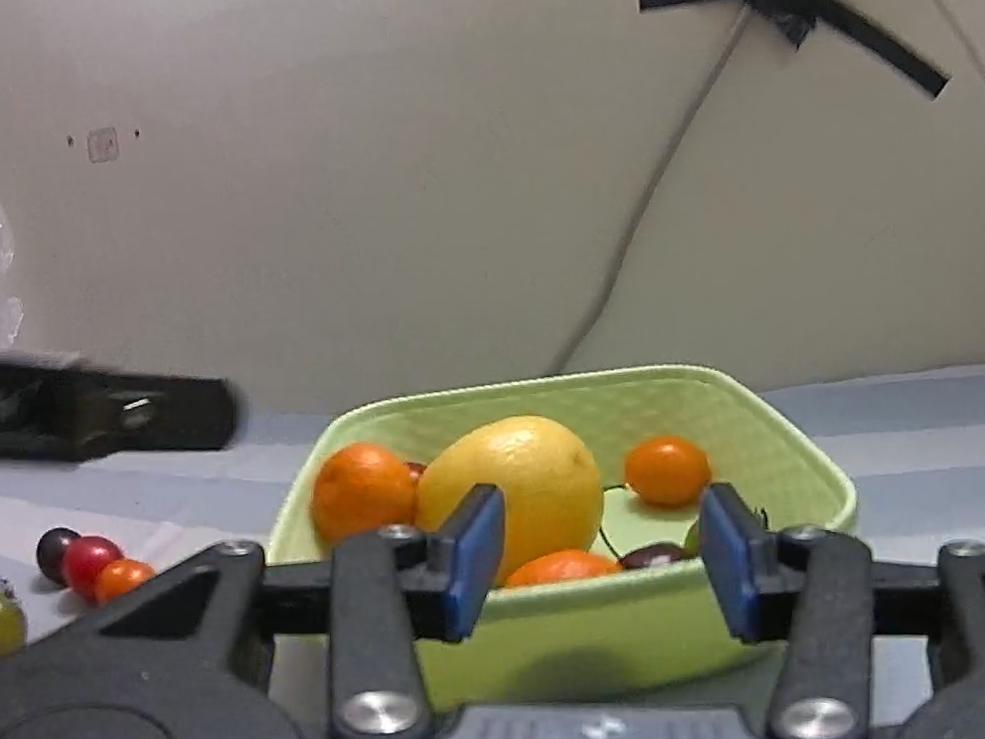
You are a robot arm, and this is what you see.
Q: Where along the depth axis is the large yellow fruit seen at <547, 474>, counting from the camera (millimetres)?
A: roughly 228 millimetres
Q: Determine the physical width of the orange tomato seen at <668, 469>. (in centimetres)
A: roughly 3.5 centimetres
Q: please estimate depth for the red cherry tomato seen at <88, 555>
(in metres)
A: roughly 0.240 metres
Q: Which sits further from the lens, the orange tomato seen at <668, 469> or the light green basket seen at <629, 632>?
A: the orange tomato
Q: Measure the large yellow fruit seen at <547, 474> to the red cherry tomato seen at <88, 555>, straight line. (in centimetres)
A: roughly 19.8 centimetres
